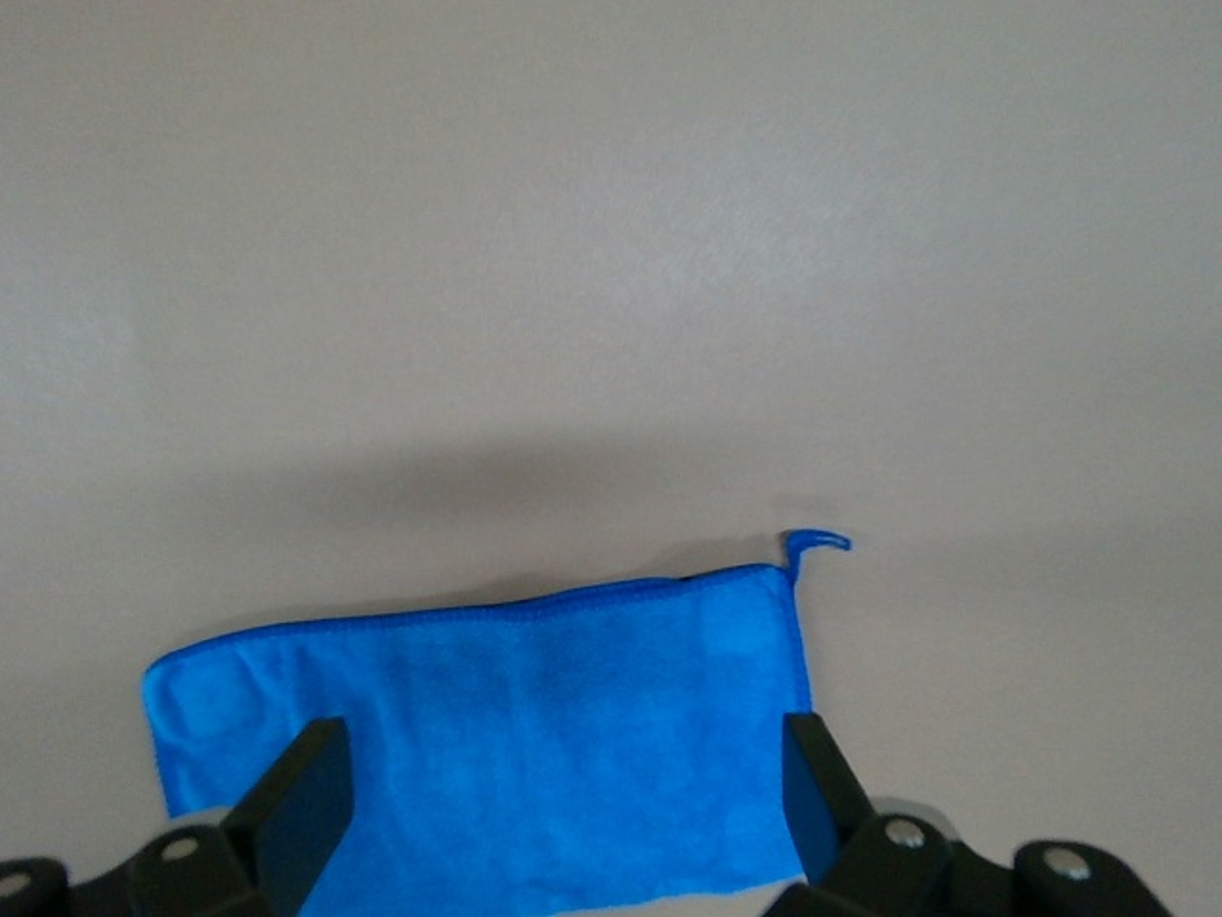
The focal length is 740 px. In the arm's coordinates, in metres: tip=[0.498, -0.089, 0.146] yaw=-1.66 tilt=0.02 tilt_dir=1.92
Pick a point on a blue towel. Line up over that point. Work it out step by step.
Blue towel: pixel (569, 749)
Going straight down, the gripper lands at: (592, 560)
Offset right in the picture ≈ -0.012 m
Offset up in the picture ≈ -0.084 m
Picture right, in the arm's axes = (cos(yaw), sin(yaw)) = (cos(-1.66), sin(-1.66)) = (-0.089, -0.996)
Picture up, in the arm's axes = (-sin(yaw), cos(yaw)) = (0.996, -0.089)
Move = offset right × picture right + offset up × picture up = -0.012 × (-0.089, -0.996) + (-0.084) × (0.996, -0.089) = (-0.083, 0.019) m
New position = tip + move = (0.498, -0.089) + (-0.083, 0.019) = (0.415, -0.070) m
Distance to move = √((-0.083)² + 0.019²) = 0.085 m
Already lined up (within 0.02 m)? 0.085 ≥ 0.02, so no
